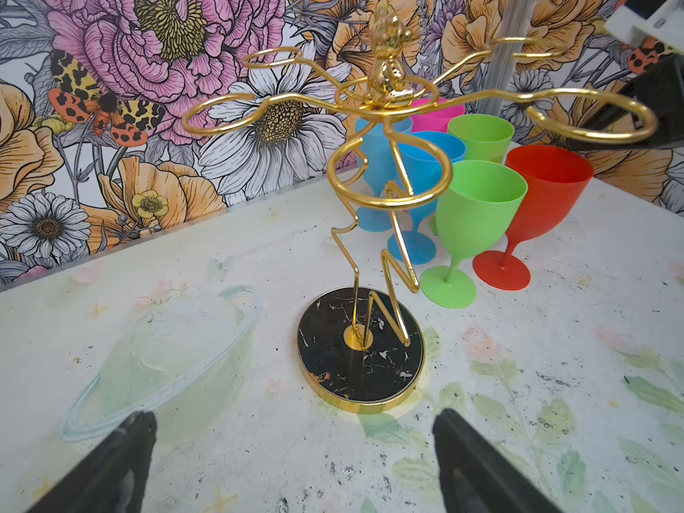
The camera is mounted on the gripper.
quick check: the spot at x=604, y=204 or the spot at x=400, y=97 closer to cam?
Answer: the spot at x=400, y=97
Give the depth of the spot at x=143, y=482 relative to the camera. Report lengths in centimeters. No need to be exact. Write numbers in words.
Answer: eight centimetres
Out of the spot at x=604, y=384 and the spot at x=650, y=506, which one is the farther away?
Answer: the spot at x=604, y=384
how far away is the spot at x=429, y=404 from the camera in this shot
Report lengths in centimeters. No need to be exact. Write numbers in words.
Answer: thirty-eight centimetres
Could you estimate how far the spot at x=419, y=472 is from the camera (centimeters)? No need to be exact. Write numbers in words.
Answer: thirty-three centimetres
